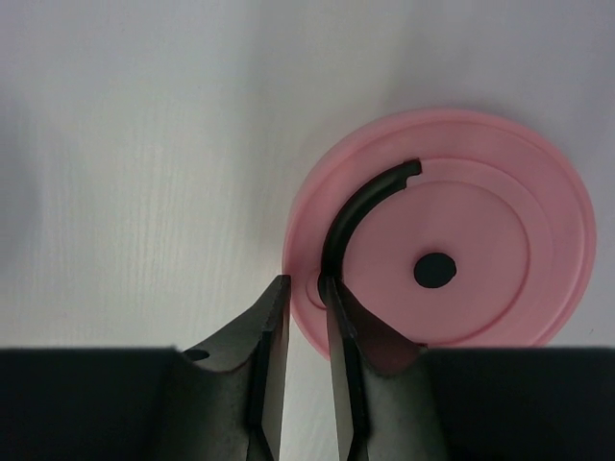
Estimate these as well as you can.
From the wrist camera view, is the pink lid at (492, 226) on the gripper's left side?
Nope.
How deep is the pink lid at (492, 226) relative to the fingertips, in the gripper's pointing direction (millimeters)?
About 17 mm.
